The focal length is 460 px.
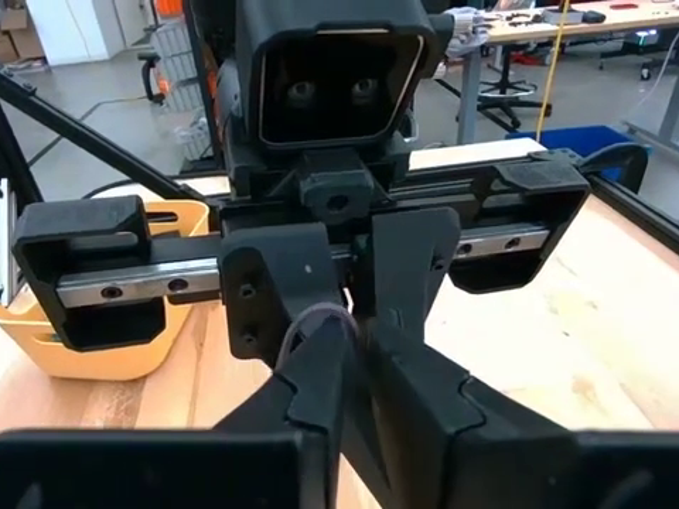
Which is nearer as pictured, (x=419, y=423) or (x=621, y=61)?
(x=419, y=423)

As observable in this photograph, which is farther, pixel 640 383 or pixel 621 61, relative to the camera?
pixel 621 61

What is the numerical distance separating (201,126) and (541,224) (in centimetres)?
278.8

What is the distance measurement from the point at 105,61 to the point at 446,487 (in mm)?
6109

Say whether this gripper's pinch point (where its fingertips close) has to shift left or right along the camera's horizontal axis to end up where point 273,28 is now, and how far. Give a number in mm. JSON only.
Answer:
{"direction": "left", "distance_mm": 19}

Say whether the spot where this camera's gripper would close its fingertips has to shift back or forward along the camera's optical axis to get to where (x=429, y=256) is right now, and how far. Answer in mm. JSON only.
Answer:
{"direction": "forward", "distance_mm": 23}

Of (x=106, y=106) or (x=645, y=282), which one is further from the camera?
(x=106, y=106)

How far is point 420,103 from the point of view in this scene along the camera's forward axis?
3332mm

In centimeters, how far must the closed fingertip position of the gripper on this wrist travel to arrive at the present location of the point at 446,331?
32.1

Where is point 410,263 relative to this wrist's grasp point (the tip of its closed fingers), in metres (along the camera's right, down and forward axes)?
(0.017, -0.017, 0.021)

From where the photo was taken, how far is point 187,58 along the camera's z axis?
2.308m

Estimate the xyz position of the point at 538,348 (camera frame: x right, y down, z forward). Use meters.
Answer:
(0.164, 0.078, 0.391)

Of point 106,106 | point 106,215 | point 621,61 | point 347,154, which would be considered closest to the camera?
point 106,215

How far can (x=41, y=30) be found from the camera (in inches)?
184.60

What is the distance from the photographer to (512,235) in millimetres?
166

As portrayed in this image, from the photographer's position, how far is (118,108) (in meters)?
3.711

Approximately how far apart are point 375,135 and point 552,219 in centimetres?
7.2

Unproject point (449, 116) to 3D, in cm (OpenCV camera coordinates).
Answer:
(71.4, -90.7, 306.9)

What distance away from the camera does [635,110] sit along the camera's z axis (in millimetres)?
3042

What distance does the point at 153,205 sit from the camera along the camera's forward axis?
1.637 feet

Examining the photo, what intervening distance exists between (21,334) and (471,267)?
13.46 inches

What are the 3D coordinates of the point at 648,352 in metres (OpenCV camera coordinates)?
(0.247, 0.079, 0.381)

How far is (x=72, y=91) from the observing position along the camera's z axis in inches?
168.91

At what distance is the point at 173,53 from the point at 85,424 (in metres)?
2.396

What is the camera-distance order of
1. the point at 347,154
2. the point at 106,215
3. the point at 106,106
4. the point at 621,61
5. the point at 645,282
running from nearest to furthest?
the point at 106,215 → the point at 347,154 → the point at 645,282 → the point at 106,106 → the point at 621,61

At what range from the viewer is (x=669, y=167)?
2.497 meters

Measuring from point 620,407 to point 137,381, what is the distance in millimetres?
376
